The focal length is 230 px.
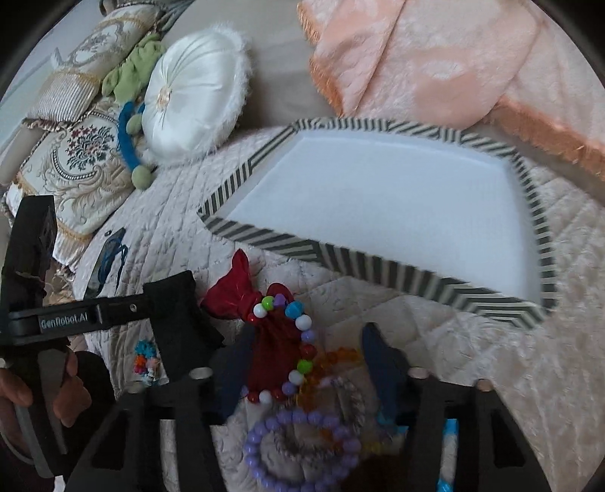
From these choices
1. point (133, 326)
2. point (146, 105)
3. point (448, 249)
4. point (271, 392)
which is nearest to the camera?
point (271, 392)

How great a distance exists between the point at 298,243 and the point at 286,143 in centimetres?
22.5

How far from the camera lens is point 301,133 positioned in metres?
0.336

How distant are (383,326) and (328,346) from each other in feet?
0.133

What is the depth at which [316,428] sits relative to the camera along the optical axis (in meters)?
0.120

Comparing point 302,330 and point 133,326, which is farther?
point 133,326

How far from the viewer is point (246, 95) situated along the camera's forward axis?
36.0 cm

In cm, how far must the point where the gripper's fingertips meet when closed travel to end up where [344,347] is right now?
3.8

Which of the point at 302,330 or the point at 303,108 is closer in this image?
the point at 302,330

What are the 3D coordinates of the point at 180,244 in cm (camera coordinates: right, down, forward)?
(-16.2, -3.2, 27.4)

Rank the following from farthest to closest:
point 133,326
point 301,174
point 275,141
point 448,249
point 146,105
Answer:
1. point 146,105
2. point 275,141
3. point 301,174
4. point 133,326
5. point 448,249

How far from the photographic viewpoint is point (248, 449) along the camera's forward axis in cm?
11.3

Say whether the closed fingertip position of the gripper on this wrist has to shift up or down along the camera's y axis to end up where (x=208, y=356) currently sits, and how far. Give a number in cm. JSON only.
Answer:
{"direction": "down", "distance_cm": 2.2}

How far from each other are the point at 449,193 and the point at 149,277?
363mm

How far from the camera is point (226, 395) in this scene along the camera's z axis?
0.235ft

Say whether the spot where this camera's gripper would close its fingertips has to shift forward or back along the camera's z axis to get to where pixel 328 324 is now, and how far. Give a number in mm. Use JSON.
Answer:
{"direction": "forward", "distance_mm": 35}

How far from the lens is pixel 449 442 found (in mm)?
91

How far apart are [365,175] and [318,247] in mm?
137

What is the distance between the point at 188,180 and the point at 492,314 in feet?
1.615

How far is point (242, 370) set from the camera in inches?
3.59

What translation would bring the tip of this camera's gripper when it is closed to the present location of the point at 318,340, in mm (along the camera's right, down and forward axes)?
(9, 14, 30)

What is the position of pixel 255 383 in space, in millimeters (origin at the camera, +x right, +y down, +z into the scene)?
(-32, 76, 139)

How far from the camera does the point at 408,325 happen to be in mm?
147

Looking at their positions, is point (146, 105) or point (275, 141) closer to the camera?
point (275, 141)

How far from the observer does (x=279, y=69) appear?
0.366 m

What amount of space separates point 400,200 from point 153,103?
0.637m

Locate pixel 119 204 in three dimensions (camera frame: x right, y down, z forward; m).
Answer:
(-0.526, -0.181, 0.492)
